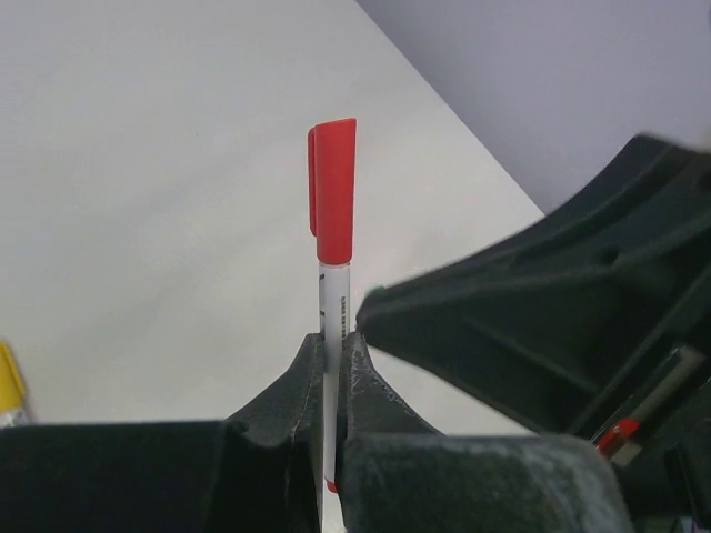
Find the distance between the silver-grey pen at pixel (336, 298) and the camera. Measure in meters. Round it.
0.14
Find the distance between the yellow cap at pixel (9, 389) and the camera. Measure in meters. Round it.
0.22
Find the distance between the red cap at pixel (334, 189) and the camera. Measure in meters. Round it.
0.12
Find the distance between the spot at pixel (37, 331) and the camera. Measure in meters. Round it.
0.24
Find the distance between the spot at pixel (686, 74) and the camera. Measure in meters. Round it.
0.46
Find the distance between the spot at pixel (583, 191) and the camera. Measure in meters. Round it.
0.15
